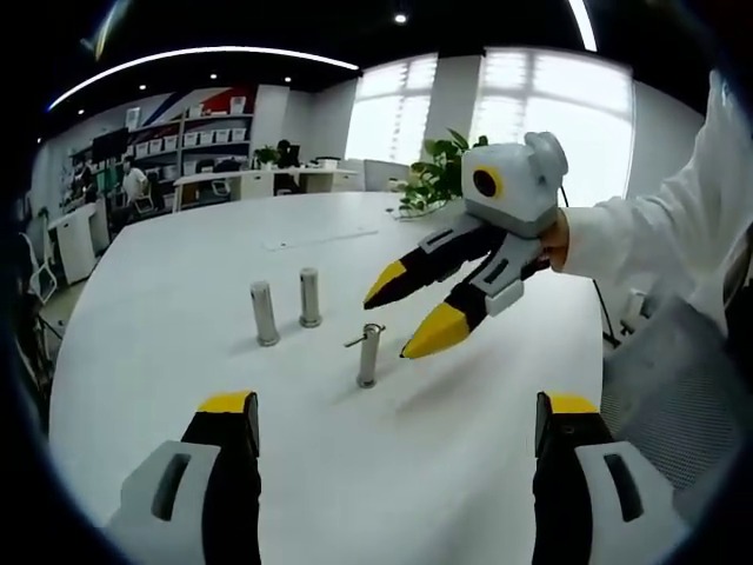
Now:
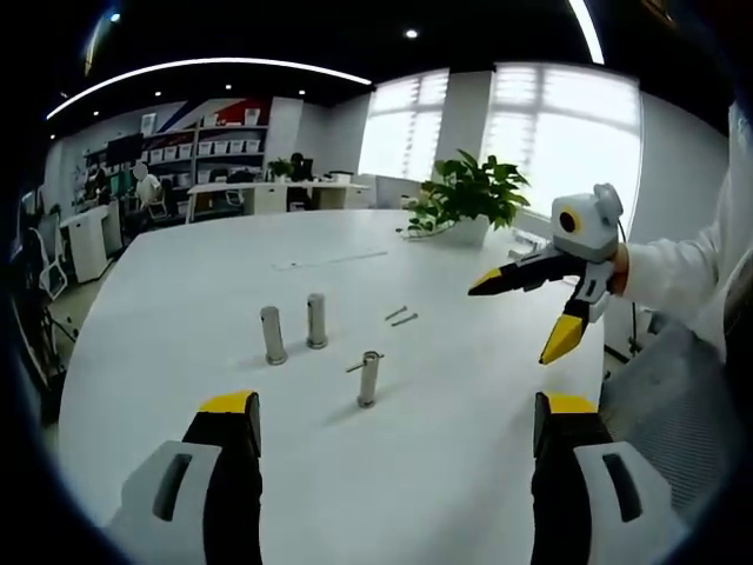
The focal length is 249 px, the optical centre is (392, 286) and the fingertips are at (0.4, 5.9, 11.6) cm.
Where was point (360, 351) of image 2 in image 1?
[359, 325]
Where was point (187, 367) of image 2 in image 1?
[178, 355]
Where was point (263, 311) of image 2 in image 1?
[252, 287]
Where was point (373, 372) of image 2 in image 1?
[373, 348]
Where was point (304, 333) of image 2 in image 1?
[297, 312]
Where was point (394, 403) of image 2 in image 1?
[397, 380]
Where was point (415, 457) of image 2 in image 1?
[423, 438]
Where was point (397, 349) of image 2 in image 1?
[396, 324]
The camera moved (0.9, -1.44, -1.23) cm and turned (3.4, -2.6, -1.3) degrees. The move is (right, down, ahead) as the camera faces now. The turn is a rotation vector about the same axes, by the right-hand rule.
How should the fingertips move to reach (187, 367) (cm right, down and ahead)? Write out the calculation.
Same point in image 1: (178, 355)
Lens distortion: too large to triangulate
Depth: about 19.9 cm
Right of the camera: about -23.3 cm
Down from the camera: about 9.2 cm
From the fingertips = (right, down, depth) - fingertips = (-23.3, 9.2, 19.9) - (0.4, 5.9, 11.6) = (-23.7, 3.3, 8.3) cm
Would closing now pinch that exact spot? no
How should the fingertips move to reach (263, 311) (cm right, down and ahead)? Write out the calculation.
Same point in image 1: (252, 287)
Lens distortion: too large to triangulate
Depth: about 22.6 cm
Right of the camera: about -13.0 cm
Down from the camera: about 2.5 cm
From the fingertips = (right, down, depth) - fingertips = (-13.0, 2.5, 22.6) - (0.4, 5.9, 11.6) = (-13.4, -3.4, 11.0) cm
Would closing now pinch that exact spot? no
